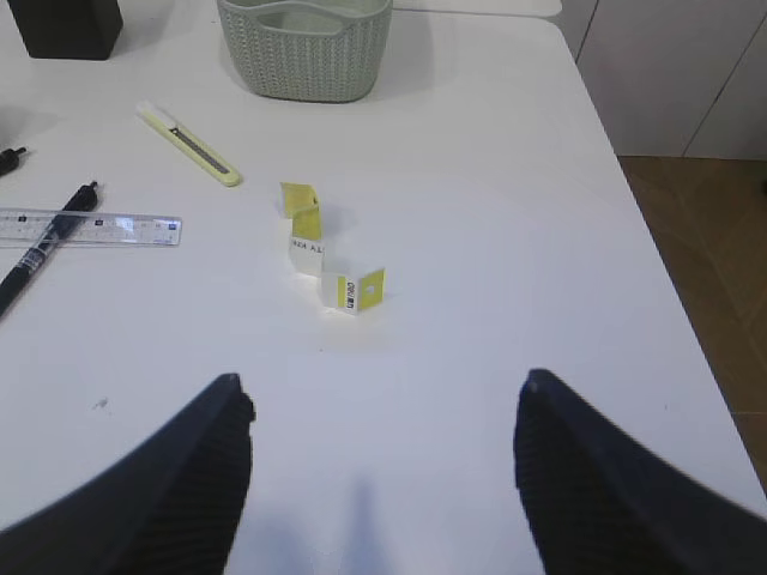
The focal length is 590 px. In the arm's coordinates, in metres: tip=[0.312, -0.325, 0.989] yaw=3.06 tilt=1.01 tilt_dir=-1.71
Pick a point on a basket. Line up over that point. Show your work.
Basket: at (306, 49)
Spot straight below the gripper: (339, 554)
Error right in the image ≈ -0.037 m
Error up in the image ≈ 0.388 m
Image right, in the arm's axes = (cos(yaw), sin(yaw)) = (cos(3.06), sin(3.06)) = (-0.997, 0.082)
Image up, in the arm's axes = (-sin(yaw), cos(yaw)) = (-0.082, -0.997)
Move = error right * image right + error up * image up = -0.037 * (-0.997, 0.082) + 0.388 * (-0.082, -0.997) = (0.005, -0.390) m
Target = tip + move = (0.312, -0.325) + (0.005, -0.390) = (0.317, -0.715) m
Length of the move = sqrt(0.005^2 + (-0.390)^2) = 0.390 m
Already lined up (within 0.02 m)? 0.390 >= 0.02, so no
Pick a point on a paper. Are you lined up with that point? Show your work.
Paper: at (307, 254)
Spot straight below the gripper: (339, 554)
Error right in the image ≈ -0.026 m
Error up in the image ≈ 0.187 m
Image right, in the arm's axes = (cos(yaw), sin(yaw)) = (cos(3.06), sin(3.06)) = (-0.997, 0.082)
Image up, in the arm's axes = (-sin(yaw), cos(yaw)) = (-0.082, -0.997)
Move = error right * image right + error up * image up = -0.026 * (-0.997, 0.082) + 0.187 * (-0.082, -0.997) = (0.011, -0.189) m
Target = tip + move = (0.312, -0.325) + (0.011, -0.189) = (0.323, -0.514) m
Length of the move = sqrt(0.011^2 + (-0.189)^2) = 0.189 m
Lined up (within 0.02 m)? 0.189 >= 0.02, so no
